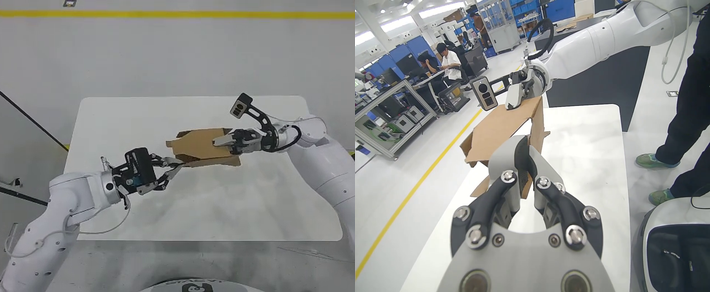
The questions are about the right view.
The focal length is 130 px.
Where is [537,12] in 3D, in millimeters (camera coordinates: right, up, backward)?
(344, 4733, -4344)

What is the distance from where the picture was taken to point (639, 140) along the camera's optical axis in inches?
46.53

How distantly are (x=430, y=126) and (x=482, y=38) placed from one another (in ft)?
12.591

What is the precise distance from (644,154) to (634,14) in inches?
44.68

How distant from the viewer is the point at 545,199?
7.9 cm

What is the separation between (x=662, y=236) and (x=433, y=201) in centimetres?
187.7

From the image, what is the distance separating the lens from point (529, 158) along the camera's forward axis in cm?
11.7

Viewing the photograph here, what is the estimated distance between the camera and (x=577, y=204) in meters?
0.078

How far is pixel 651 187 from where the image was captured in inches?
36.27

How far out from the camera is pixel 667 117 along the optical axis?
1.235m

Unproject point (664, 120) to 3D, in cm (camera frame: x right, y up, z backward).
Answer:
(134.2, 26.5, -122.2)

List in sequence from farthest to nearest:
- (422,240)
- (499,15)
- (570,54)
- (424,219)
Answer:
(499,15) > (424,219) > (422,240) > (570,54)

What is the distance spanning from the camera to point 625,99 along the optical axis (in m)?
1.046

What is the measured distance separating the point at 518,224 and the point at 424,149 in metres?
2.441

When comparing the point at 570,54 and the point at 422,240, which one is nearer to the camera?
the point at 570,54

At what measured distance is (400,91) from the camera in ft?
8.110

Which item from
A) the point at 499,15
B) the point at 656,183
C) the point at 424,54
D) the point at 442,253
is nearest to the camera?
the point at 442,253

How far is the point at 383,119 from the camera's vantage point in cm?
231.4

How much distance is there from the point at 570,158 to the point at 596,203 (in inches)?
6.78

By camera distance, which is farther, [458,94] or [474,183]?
[458,94]

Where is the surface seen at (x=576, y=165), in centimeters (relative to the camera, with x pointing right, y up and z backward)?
(16.8, -6.1, -45.9)

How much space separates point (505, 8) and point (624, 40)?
5913mm

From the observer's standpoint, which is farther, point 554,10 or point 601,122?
point 554,10
